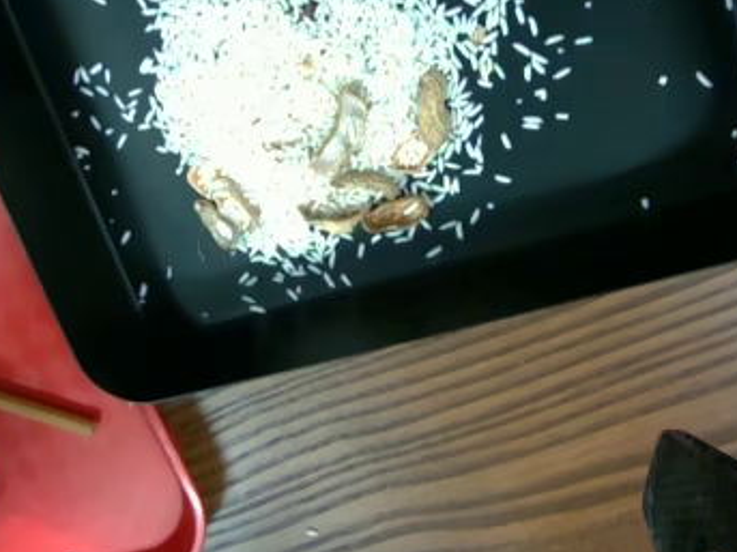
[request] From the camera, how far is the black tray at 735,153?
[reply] Maybe 24.3 centimeters.
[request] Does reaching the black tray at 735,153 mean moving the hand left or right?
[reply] I'm going with right.
